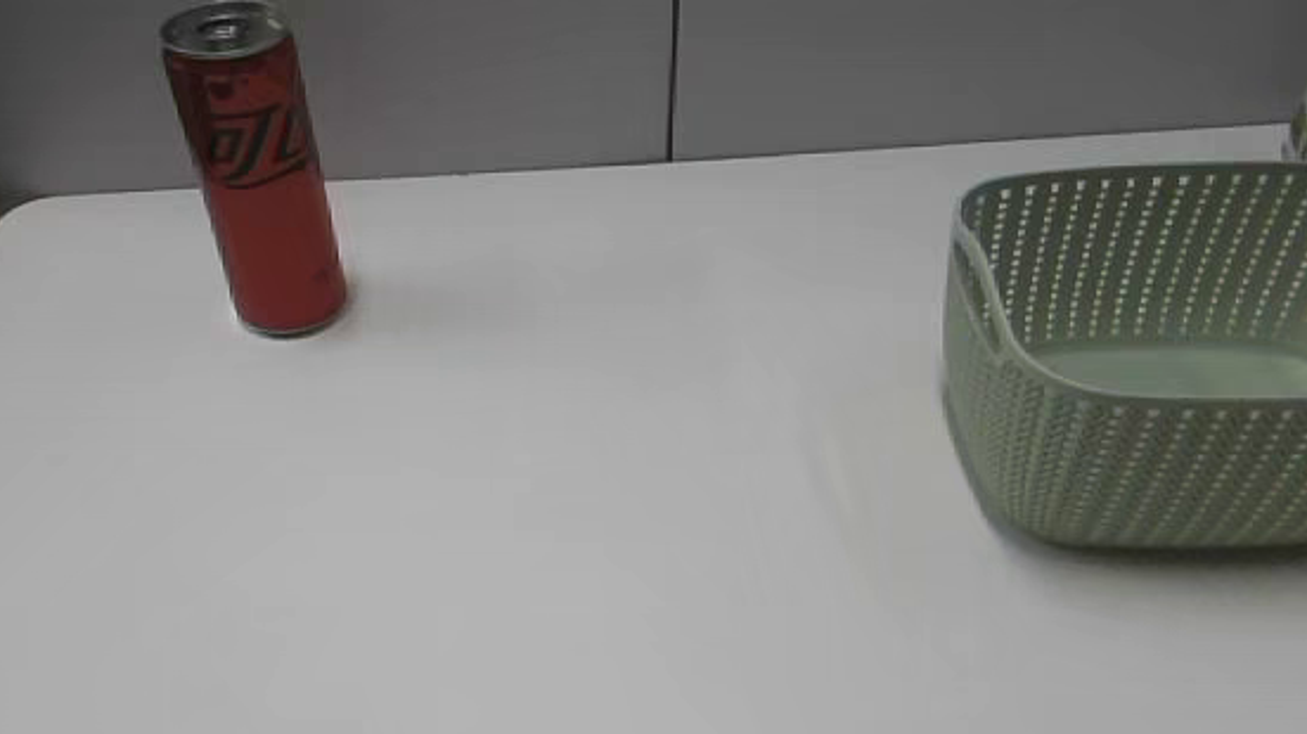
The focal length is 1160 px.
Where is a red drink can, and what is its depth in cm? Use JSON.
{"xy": [259, 166], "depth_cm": 51.0}
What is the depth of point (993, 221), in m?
0.512
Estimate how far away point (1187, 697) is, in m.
0.412
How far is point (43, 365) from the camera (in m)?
0.540
